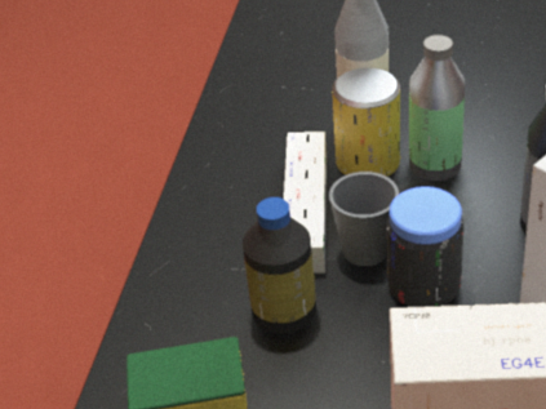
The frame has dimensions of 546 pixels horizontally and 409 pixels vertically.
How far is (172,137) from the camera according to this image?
2338 millimetres

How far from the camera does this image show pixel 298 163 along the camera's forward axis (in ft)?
3.773

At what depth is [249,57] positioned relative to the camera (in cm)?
138.7

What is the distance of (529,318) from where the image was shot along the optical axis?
0.592 metres

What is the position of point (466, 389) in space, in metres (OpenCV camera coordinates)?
(0.106, 0.101, 0.568)

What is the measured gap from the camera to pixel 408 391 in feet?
1.873

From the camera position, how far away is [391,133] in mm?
1137

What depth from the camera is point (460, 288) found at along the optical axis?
3.372 feet

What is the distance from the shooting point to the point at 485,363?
57.1cm

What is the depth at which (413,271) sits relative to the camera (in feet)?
3.230
